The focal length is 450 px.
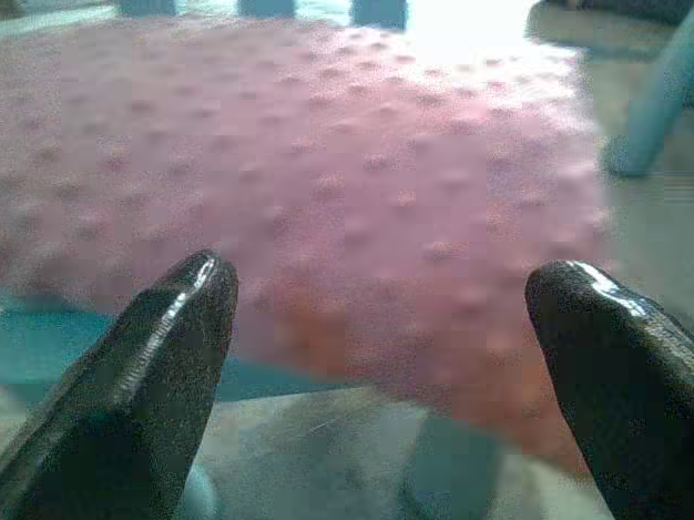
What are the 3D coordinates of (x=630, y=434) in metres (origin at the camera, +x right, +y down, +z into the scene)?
(0.044, 0.027, 0.069)

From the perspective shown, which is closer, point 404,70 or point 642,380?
point 642,380

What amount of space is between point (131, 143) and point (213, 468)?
1.189 feet

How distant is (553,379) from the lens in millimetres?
92

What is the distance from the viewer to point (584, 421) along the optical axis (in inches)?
3.20

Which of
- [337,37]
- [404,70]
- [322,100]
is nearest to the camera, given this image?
[322,100]

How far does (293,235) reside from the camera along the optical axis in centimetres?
17.0

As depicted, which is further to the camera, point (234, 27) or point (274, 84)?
point (234, 27)

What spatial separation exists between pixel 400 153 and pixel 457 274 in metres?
0.068

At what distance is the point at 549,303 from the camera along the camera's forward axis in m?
0.093

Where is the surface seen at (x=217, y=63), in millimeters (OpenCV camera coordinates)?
(-78, -119, 270)

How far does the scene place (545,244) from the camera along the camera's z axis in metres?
0.171

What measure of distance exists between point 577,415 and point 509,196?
11.9 centimetres

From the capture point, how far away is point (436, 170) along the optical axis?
0.194 m

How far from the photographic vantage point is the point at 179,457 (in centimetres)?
7.2

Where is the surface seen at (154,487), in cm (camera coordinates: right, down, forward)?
(-2.8, 3.3, 6.5)

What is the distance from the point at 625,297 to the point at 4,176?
23.1 centimetres

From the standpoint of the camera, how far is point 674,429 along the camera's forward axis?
61 millimetres

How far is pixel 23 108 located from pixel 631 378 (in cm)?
28.2

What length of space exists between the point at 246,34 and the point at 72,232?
7.88 inches

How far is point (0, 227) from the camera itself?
0.594 ft

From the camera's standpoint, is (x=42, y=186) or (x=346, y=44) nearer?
(x=42, y=186)

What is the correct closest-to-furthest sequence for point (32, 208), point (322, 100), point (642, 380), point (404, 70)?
point (642, 380) < point (32, 208) < point (322, 100) < point (404, 70)
